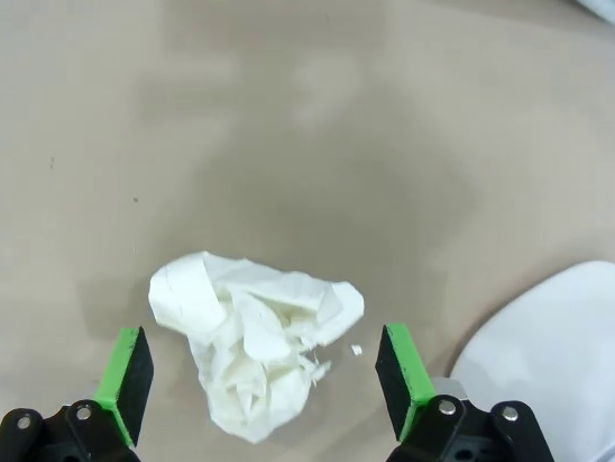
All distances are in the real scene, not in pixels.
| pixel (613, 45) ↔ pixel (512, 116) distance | 2.9 inches |
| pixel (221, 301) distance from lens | 4.9 inches |
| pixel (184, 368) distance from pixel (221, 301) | 2.5 inches |
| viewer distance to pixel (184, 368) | 6.6 inches |
